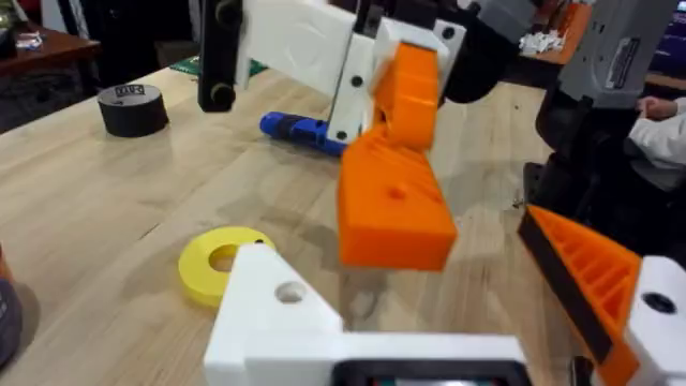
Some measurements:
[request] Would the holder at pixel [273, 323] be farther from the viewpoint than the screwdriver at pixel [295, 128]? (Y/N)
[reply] N
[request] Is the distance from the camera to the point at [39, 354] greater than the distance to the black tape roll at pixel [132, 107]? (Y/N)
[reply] N
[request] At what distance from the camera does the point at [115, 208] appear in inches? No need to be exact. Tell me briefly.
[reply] The depth is 17 in.
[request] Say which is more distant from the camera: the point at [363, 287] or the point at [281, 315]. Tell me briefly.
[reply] I think the point at [363, 287].
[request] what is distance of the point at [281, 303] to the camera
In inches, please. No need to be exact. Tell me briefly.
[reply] About 5 in from the camera.
